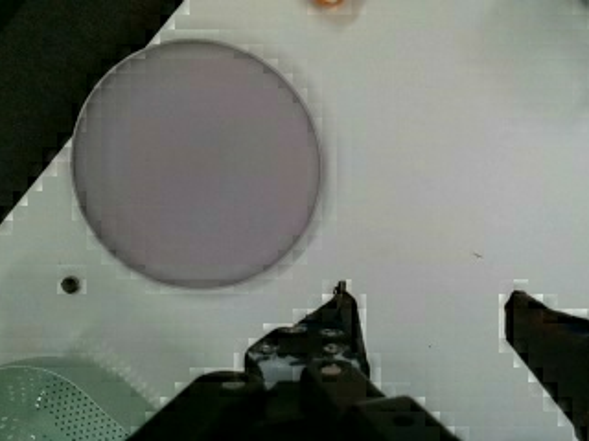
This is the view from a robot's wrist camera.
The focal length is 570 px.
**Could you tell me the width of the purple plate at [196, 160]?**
About 21 centimeters.

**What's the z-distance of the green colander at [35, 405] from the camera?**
About 47 centimeters.

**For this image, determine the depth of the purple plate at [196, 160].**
Close to 49 centimeters.

